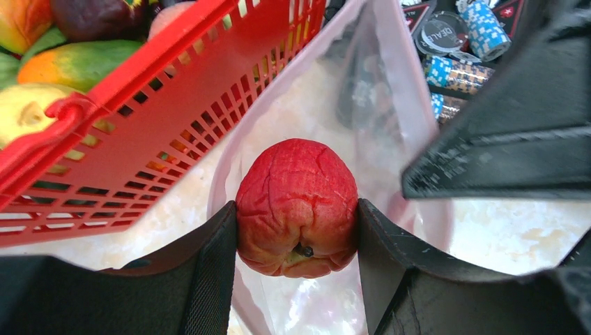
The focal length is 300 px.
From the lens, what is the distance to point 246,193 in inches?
5.12

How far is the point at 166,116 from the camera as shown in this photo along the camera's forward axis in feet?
0.914

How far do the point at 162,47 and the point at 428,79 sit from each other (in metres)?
0.310

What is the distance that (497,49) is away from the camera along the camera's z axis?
0.376 meters

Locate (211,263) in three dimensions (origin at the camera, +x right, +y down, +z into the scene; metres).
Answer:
(-0.026, 0.028, 0.089)

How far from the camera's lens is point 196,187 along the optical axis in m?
0.417

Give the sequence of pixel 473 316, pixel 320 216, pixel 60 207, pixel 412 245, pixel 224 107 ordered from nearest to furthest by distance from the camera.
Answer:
pixel 473 316
pixel 412 245
pixel 320 216
pixel 60 207
pixel 224 107

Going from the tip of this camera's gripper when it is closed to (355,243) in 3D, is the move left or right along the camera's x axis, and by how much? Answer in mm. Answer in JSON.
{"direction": "right", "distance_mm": 24}

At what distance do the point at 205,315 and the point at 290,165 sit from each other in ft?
0.219

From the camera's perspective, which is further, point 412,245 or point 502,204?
point 502,204

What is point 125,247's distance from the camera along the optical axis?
40.0cm

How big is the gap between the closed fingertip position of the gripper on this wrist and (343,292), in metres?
0.254

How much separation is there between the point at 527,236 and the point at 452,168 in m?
0.354

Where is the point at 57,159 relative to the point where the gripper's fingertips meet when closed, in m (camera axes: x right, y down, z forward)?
(-0.161, -0.025, 0.049)

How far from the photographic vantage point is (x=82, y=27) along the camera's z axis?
0.875 feet

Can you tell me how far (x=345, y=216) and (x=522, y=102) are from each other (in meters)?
0.079

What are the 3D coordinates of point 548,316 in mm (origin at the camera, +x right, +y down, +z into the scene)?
(31, 19, 38)

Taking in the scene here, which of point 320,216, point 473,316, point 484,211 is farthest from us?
point 484,211

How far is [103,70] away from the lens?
256 millimetres

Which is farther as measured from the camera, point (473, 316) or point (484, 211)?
point (484, 211)

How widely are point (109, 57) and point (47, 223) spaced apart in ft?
0.501

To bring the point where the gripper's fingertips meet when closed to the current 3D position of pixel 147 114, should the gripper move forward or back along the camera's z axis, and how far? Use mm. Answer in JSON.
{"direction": "forward", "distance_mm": 104}

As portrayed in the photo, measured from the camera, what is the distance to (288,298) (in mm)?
355

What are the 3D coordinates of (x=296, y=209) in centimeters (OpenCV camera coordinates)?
(-0.2, 1.6, 11.9)

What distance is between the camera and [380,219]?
116 mm

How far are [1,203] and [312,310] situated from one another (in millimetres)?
300

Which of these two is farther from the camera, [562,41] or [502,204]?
[502,204]
